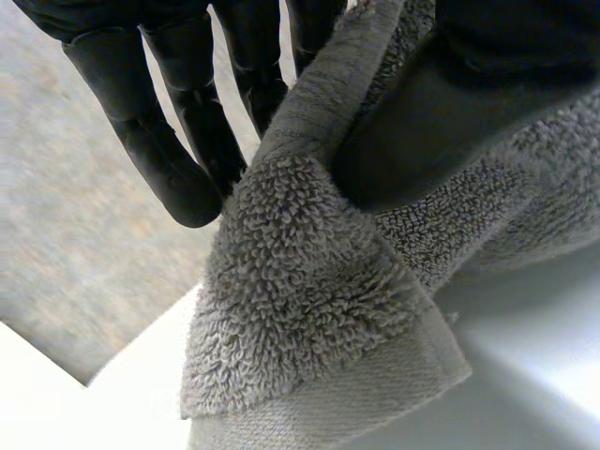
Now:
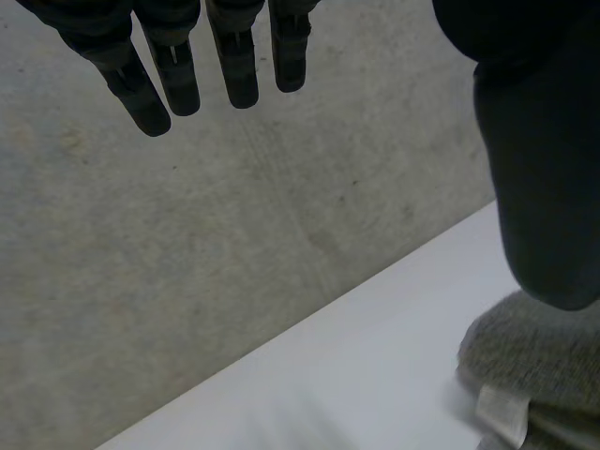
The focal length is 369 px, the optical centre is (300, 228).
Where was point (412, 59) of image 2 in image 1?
out of view
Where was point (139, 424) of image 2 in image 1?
[177, 303]
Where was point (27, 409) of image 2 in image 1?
[90, 304]
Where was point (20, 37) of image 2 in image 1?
out of view
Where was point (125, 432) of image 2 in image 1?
[168, 311]
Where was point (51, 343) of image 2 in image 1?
[90, 254]
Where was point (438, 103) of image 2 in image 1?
out of view
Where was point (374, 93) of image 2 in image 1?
out of view
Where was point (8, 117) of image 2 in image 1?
out of view
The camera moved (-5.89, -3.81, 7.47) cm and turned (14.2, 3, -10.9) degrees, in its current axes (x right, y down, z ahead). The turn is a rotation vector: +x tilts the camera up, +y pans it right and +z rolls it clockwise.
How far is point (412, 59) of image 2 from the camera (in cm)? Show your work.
Same point in image 1: out of view, so can't triangulate
Depth by eye ≈ 70.9 cm
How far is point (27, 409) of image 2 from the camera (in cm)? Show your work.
Same point in image 1: (90, 304)
Lens distortion: small
With the camera's turn undone = (90, 304) rotated by (-14.2, -3, 10.9) degrees = (26, 361)
Disparity in y = 361 - 409 = -48 px
Pixels from centre = 361 - 228 = 133 px
Depth = (focal length · move down - pixels from centre · move ahead) / disparity = (369 · (-3.81) - 133 · 7.47) / (-48) = (-1405.89 - 993.51) / (-48) = -2399.4 / (-48) = 50.0 cm
